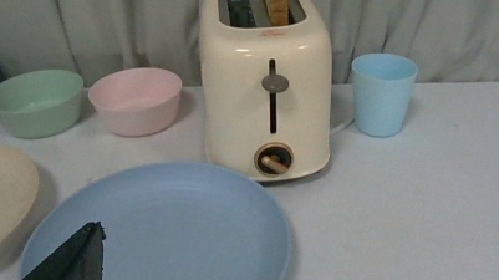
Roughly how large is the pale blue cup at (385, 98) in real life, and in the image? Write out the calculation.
Actual span ~ 10.2 cm
Edge pixels: (385, 54), (385, 136)
Span in the image = 136 - 54 = 82 px
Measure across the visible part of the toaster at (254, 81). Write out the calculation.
Actual span ~ 12.5 cm
Edge pixels: (202, 84), (330, 77)
Span in the image = sqrt((330 - 202)**2 + (84 - 77)**2) = 128 px
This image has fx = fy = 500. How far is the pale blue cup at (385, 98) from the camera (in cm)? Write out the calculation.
Distance from the camera = focal length * actual span / span in the image = 500 * 10.2 / 82 = 62.2 cm
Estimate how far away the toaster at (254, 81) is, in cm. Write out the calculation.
Distance from the camera = focal length * actual span / span in the image = 500 * 12.5 / 128 = 48.8 cm
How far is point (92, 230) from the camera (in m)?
0.10
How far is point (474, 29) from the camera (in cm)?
67.4
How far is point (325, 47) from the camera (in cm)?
47.0
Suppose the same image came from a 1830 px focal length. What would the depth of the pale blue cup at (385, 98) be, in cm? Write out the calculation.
Distance from the camera = focal length * actual span / span in the image = 1830 * 10.2 / 82 = 227.6 cm
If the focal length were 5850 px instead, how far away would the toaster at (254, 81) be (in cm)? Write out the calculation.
Distance from the camera = focal length * actual span / span in the image = 5850 * 12.5 / 128 = 571.3 cm
